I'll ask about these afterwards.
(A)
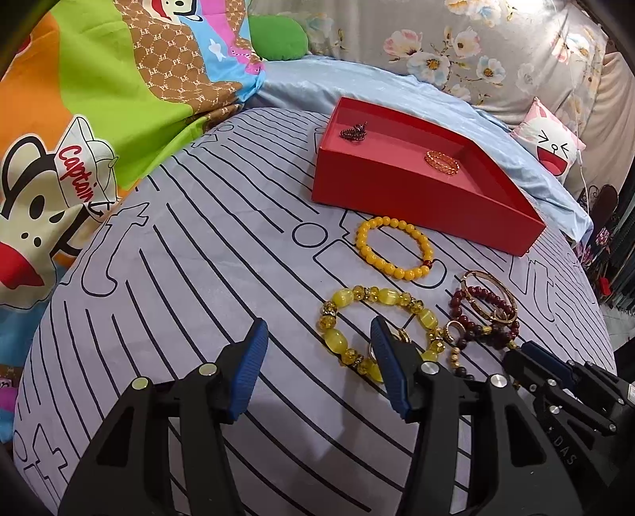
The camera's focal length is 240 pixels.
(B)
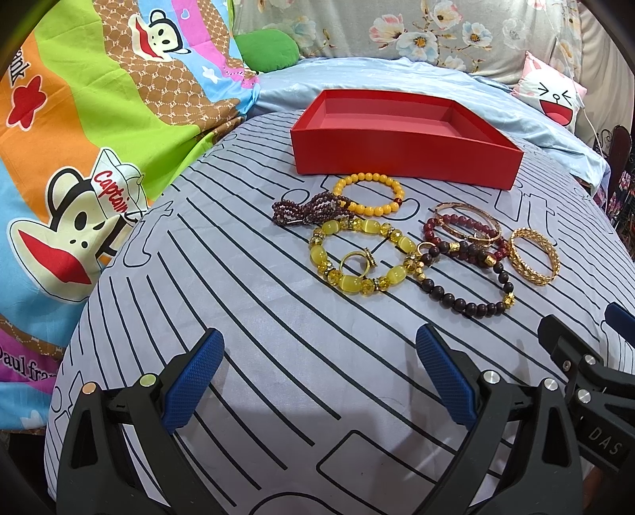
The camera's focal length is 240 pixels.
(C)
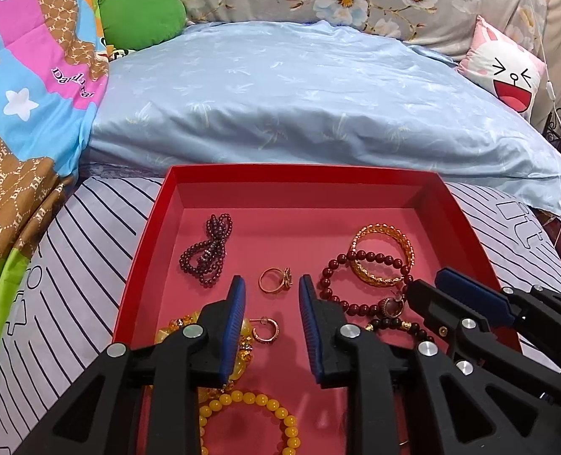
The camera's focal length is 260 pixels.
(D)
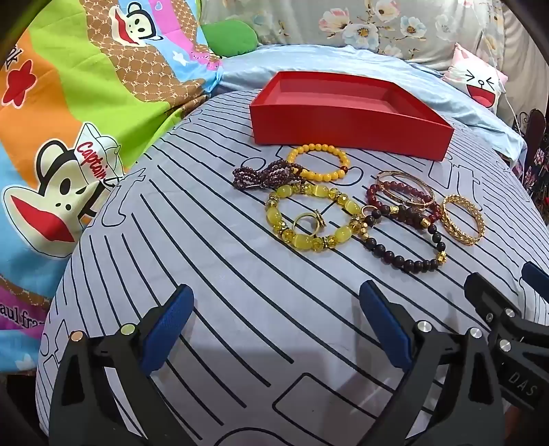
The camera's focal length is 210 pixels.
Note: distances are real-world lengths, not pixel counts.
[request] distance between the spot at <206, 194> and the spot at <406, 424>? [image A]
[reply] That's roughly 21.7 cm.
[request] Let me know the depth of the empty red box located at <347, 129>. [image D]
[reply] It's about 19.7 cm away.
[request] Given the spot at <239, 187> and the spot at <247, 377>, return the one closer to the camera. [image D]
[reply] The spot at <247, 377> is closer.
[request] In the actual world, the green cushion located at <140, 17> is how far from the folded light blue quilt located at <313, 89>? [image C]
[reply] Estimated: 70.8 cm.
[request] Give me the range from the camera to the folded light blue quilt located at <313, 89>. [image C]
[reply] Somewhere near 34.4 cm.
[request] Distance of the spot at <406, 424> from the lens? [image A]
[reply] 9.9 cm, roughly.
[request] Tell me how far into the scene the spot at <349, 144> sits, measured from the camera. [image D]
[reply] 21.2 cm or so.
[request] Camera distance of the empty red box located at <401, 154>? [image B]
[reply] 20.2 cm.
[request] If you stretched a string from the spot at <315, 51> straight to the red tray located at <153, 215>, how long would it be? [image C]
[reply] It's about 58.4 cm.
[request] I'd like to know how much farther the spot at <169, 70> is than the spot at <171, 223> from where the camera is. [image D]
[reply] It's 19.7 cm deeper.
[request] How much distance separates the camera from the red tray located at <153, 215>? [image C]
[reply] It's about 16.0 cm away.
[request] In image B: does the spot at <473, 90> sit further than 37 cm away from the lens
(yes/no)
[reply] Yes
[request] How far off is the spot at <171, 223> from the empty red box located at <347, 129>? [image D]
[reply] ~19.4 cm
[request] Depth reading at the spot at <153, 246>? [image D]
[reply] It's about 14.9 cm away.
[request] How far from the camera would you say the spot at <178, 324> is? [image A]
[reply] Roughly 11.5 cm from the viewpoint.
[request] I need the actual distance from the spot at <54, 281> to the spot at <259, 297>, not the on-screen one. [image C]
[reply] 18.8 cm or so.
